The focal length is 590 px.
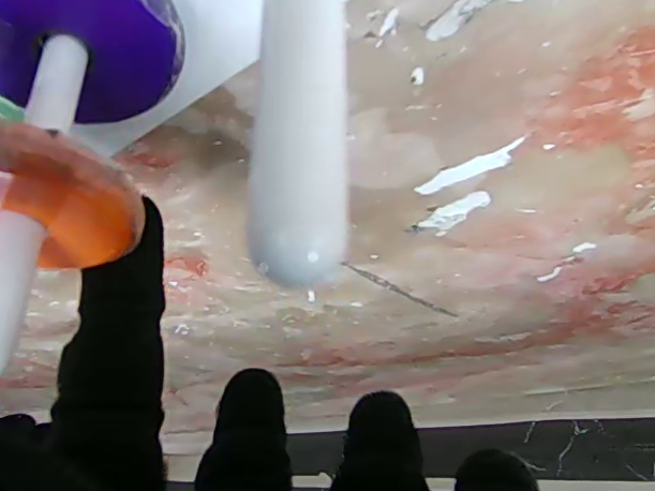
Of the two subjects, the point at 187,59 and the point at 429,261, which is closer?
the point at 187,59

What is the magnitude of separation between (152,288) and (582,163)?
0.541ft

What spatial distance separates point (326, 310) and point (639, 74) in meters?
0.20

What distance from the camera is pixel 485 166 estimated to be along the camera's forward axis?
0.751 ft

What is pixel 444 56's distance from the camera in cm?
17.8

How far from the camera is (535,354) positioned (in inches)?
17.18

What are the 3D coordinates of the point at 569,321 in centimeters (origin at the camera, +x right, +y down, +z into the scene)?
(13.7, 4.5, 38.0)

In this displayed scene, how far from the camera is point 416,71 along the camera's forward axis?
0.18 meters

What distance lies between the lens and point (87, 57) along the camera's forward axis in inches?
5.60

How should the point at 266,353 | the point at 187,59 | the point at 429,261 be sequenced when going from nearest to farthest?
the point at 187,59 → the point at 429,261 → the point at 266,353

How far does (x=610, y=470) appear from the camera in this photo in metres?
0.49

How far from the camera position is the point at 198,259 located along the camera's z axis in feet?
0.92

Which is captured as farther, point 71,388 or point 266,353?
point 266,353

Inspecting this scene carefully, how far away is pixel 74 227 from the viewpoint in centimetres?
11.7

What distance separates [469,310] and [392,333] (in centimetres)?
5.4

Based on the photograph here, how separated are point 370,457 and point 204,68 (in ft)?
0.37

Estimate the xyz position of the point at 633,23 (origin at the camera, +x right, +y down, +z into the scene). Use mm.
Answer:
(77, -57, 174)

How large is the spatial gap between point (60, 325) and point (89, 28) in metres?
0.24

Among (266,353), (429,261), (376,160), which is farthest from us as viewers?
(266,353)

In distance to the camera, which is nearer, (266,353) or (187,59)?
(187,59)

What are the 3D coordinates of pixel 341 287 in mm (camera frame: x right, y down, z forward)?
(6, 22, 318)

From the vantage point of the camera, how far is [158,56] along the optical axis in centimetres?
14.6
